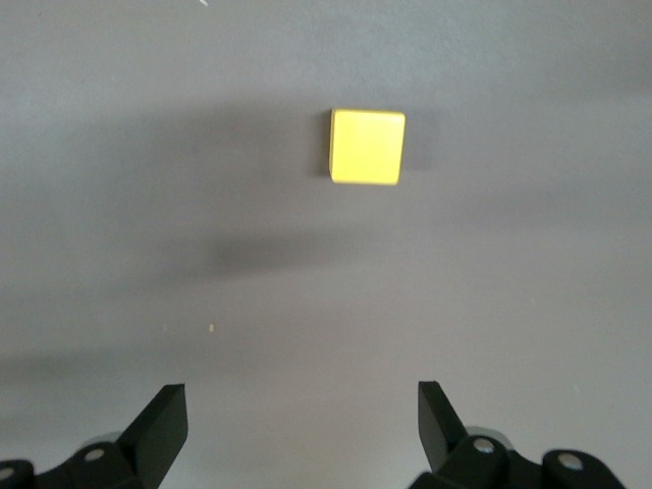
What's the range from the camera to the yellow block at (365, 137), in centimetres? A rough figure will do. 28
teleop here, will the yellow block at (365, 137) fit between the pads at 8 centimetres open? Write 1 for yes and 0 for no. 1
